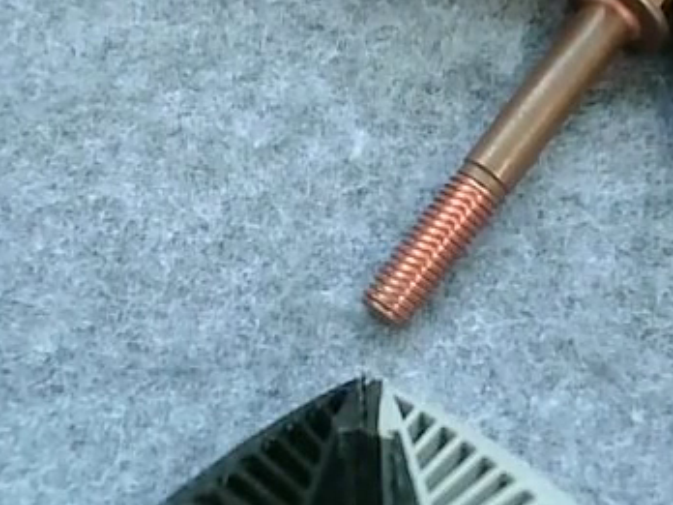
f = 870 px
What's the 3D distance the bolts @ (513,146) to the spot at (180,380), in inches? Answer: 2.6 inches
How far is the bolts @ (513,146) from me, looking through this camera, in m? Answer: 0.140 metres
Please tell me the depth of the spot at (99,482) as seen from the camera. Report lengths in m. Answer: 0.143 metres
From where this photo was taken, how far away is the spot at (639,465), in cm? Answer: 13.5 centimetres
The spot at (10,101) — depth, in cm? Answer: 15.9 centimetres
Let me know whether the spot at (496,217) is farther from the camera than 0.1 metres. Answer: yes
